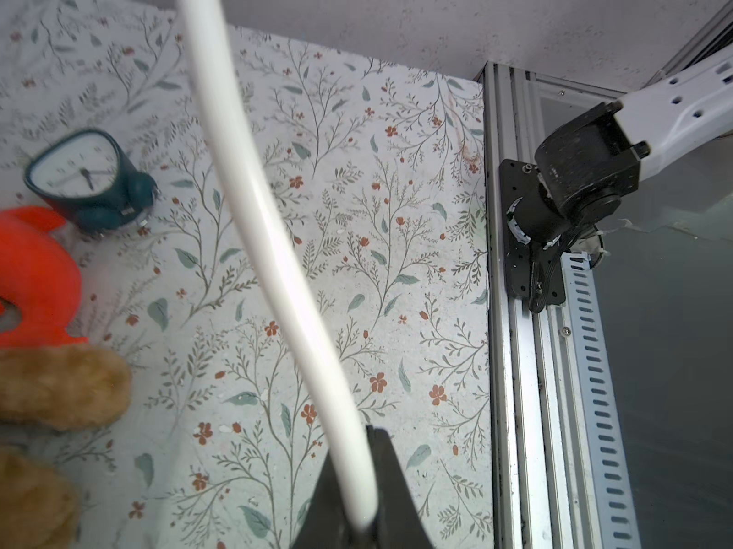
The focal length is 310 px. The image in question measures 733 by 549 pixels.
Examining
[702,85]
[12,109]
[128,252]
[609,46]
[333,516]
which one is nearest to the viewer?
[333,516]

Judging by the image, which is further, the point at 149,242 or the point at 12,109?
the point at 12,109

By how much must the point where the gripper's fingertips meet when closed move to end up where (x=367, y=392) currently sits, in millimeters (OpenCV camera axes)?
(0, 61, 214)

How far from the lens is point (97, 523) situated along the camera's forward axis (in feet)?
0.82

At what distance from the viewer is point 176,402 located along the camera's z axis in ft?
0.94

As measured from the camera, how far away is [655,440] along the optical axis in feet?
1.09

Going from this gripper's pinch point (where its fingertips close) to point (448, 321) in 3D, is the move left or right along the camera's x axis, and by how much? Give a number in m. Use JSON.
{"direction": "right", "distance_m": 0.092}

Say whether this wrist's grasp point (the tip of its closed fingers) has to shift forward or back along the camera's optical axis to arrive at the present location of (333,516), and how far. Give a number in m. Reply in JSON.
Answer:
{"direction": "back", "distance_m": 0.036}

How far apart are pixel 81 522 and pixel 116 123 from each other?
0.40 m

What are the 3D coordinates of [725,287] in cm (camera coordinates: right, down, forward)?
(49.9, 1.6, 42.4)

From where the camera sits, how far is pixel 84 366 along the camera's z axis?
24.5 cm

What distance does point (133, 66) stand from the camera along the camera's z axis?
432mm

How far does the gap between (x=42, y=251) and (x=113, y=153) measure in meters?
0.11

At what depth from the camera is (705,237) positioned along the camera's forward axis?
0.45 meters

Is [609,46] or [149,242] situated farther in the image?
[609,46]

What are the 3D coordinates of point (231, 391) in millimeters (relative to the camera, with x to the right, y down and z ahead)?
(-128, 104, 296)

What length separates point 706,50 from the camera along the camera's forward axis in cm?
46.0

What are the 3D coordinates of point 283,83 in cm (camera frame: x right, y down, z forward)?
(-12.4, -26.8, 45.6)

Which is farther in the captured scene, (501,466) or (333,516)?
(501,466)

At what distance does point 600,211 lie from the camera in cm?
29.2

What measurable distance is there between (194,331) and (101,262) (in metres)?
0.12

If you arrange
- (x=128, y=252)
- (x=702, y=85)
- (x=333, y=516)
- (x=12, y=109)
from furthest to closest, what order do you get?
(x=12, y=109), (x=128, y=252), (x=702, y=85), (x=333, y=516)

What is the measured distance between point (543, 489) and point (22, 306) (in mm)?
496

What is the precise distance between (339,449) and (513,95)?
61.2 cm

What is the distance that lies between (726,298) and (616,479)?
31.0 cm

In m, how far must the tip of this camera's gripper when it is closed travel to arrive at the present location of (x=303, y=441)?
0.22

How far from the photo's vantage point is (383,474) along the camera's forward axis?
72mm
